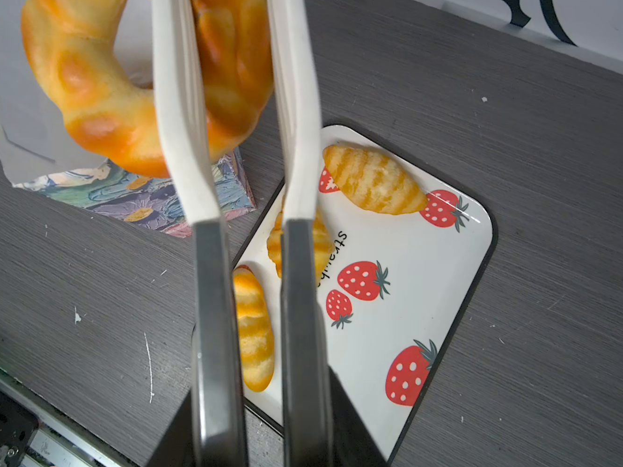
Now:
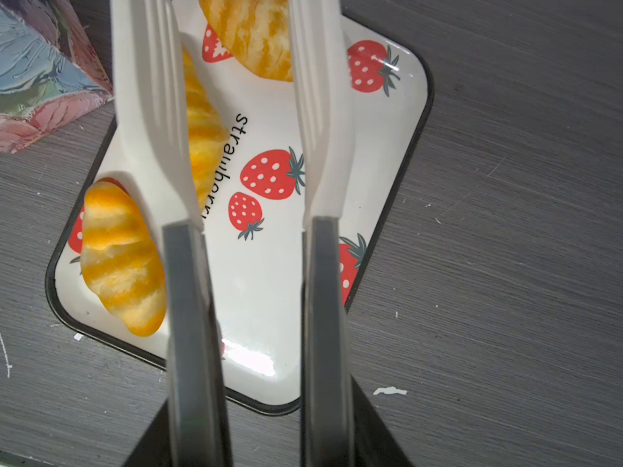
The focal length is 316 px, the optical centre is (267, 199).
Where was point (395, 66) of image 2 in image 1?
[465, 210]
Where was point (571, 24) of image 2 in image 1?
[622, 192]
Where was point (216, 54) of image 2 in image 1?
[328, 187]
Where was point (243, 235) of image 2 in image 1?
[336, 324]
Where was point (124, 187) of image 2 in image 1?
[255, 274]
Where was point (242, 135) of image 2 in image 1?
[341, 247]
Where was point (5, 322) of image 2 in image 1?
[156, 359]
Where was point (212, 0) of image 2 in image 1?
[333, 156]
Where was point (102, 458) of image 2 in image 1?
out of view
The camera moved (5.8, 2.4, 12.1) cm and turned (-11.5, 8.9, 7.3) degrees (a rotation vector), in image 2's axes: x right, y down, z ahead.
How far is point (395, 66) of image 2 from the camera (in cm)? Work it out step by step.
In image 1: (465, 210)
Lens distortion: small, but non-square pixels can throw off triangulation
Estimated depth ≈ 31.3 cm
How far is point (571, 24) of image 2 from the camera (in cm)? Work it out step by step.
In image 1: (622, 192)
Lens distortion: small, but non-square pixels can throw off triangulation
Estimated depth ≈ 33.3 cm
